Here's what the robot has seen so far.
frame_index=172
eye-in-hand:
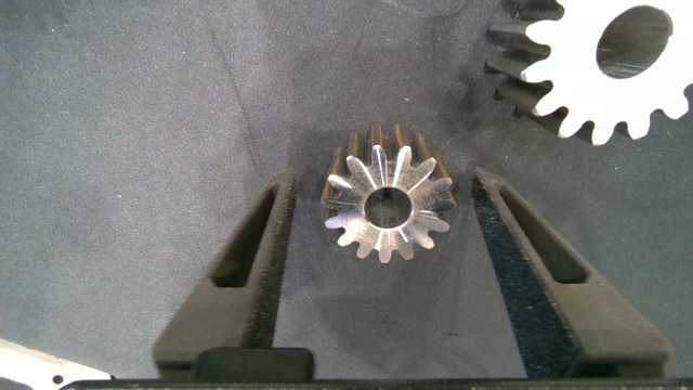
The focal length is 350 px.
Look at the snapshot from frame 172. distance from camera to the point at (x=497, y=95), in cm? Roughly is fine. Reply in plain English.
The point at (x=497, y=95) appears at a camera distance of 12 centimetres.
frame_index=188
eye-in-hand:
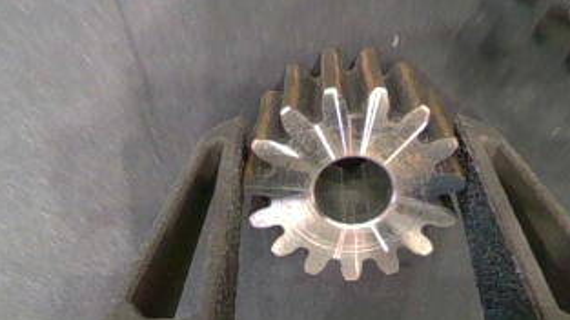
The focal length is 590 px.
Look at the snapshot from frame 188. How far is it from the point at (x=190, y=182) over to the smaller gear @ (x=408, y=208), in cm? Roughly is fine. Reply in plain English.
The point at (x=190, y=182) and the smaller gear @ (x=408, y=208) are 4 centimetres apart.
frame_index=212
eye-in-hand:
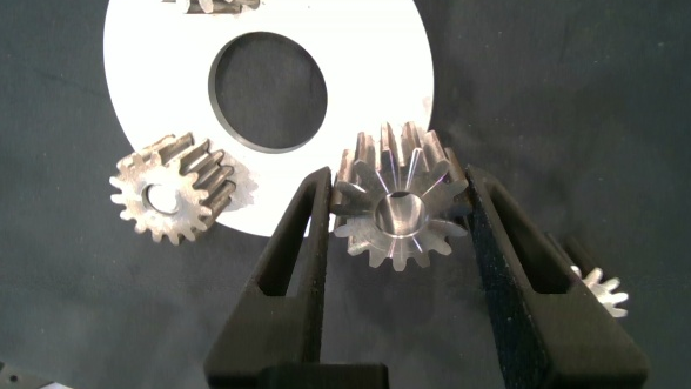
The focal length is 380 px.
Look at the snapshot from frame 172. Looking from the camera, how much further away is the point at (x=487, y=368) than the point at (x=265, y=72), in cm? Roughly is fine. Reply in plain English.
The distance from the camera to the point at (x=487, y=368) exceeds that to the point at (x=265, y=72) by 6 centimetres.
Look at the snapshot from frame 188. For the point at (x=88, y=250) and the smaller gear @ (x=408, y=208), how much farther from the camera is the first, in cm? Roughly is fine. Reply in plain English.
The point at (x=88, y=250) sits deeper in the scene than the smaller gear @ (x=408, y=208), by 4 centimetres.
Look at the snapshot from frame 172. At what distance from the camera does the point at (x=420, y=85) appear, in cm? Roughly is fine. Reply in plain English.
Measured from the camera, the point at (x=420, y=85) is 11 centimetres away.
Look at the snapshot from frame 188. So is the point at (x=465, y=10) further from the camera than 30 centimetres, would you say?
No.
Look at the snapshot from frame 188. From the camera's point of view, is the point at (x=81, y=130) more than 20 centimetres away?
No.
